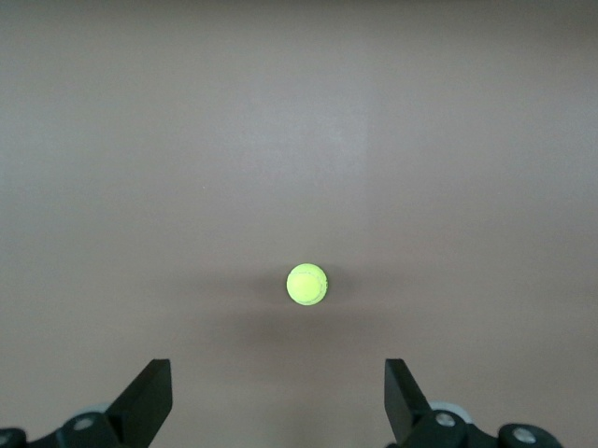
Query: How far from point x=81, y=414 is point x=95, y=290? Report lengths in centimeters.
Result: 58.1 cm.
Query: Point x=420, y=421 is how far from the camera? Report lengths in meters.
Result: 0.109 m.
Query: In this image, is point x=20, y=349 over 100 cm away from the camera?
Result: No.
